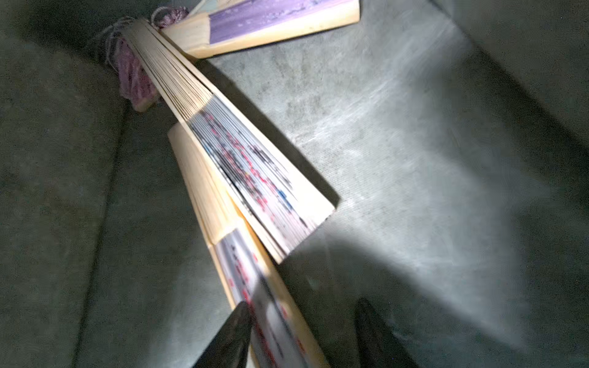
(1) How far does the hand need to go straight ahead to be even with the speckled fan @ [255, 178]? A rough figure will do. Tell me briefly.
Solution: Roughly 3cm.
(2) how much do i slide the jaws over and up or down so they're lined up on the purple fan @ [279, 18]
A rough figure will do. Tell me briefly.
Solution: Just 1cm left and 12cm up.
(3) Tell me which way, left or right, the TCP should go for the speckled fan @ [255, 178]. Answer in a sentence.
Solution: Pretty sure it's left.
